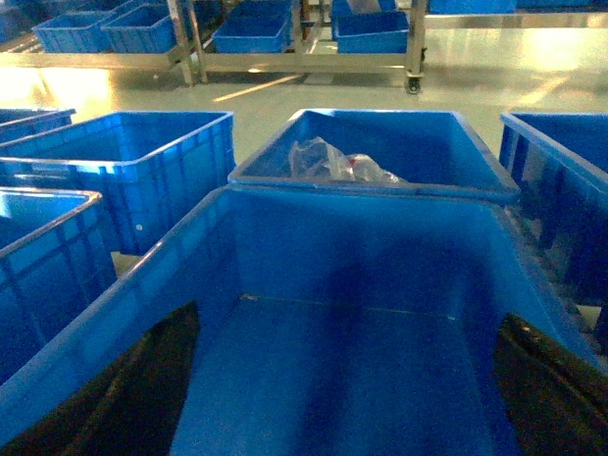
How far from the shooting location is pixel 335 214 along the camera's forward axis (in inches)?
18.59

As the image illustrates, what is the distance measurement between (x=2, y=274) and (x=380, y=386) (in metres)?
0.375

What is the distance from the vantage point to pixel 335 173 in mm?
673

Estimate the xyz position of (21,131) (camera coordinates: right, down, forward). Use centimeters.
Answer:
(-64.8, -22.1, 92.2)

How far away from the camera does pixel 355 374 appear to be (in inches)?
16.67

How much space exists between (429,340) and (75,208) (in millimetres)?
431

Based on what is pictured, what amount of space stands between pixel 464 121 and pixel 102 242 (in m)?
0.669

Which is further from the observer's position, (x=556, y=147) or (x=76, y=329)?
(x=556, y=147)

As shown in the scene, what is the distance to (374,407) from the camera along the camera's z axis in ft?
1.267

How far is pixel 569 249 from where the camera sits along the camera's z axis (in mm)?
531

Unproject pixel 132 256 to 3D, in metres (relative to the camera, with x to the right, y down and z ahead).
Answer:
(-0.279, 0.047, 0.650)

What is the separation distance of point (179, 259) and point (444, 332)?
0.313m

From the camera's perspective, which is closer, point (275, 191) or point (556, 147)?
point (275, 191)

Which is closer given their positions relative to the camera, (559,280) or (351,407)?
(351,407)

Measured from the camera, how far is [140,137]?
3.323ft

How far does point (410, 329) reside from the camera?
47.5 centimetres

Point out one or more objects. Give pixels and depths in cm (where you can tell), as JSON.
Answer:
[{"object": "blue bin", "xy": [363, 249], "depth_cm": 48.4}, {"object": "clear plastic bag", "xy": [333, 161]}]

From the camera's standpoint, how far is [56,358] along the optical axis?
23.7 cm
